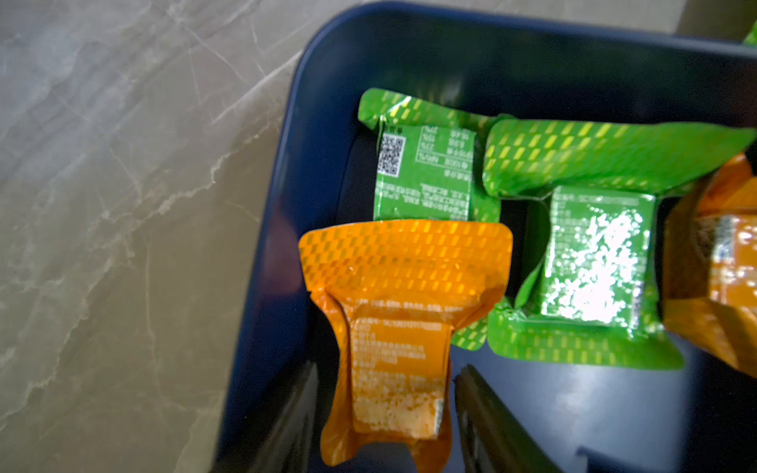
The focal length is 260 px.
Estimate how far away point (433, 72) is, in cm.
8.9
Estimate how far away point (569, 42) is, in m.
0.069
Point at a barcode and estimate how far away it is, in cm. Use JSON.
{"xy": [392, 142], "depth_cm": 9.4}
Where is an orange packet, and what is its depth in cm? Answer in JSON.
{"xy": [403, 280], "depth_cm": 8.5}
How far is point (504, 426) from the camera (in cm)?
6.5
